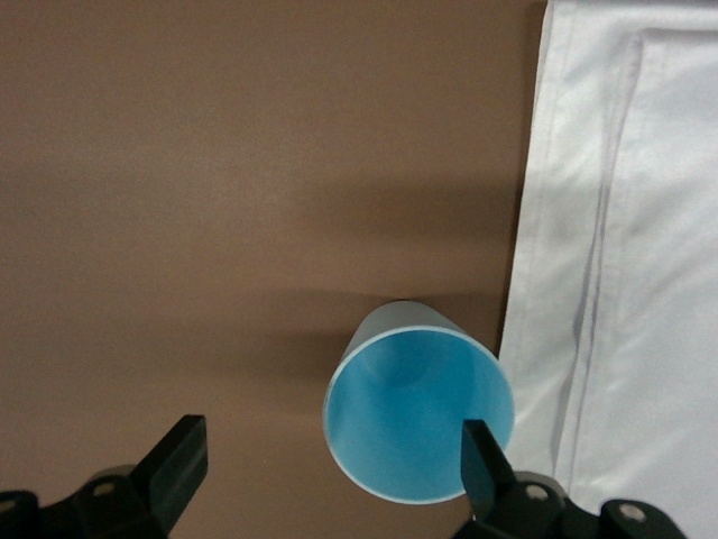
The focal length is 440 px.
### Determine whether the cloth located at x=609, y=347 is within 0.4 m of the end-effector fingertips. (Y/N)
Y

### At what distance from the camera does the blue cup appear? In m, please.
~0.255 m

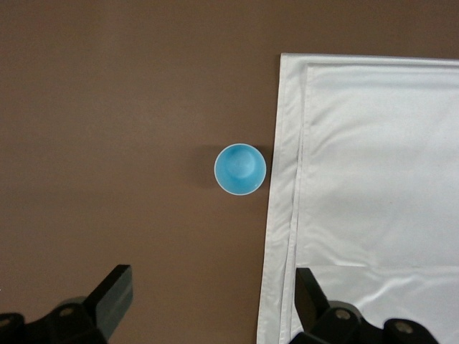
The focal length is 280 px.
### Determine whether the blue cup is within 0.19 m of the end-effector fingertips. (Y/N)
N

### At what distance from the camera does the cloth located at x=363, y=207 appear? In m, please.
~0.495 m

